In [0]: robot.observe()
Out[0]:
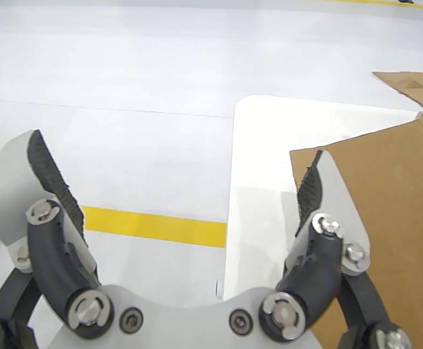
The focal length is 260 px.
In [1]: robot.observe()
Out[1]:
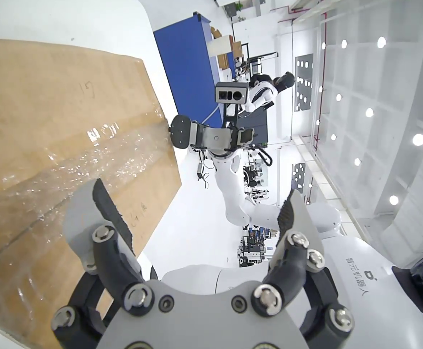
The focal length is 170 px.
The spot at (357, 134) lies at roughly 17 ft from the camera.
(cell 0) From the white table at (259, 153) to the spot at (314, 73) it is 5 ft.
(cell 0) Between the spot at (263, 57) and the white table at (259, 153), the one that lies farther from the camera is the spot at (263, 57).
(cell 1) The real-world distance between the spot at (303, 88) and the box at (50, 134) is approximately 29 ft.
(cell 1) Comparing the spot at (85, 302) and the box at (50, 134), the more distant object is the box at (50, 134).
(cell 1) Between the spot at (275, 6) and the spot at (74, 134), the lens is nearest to the spot at (74, 134).
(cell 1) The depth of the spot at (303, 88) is 23 ft.
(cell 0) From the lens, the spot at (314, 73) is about 6 ft away.
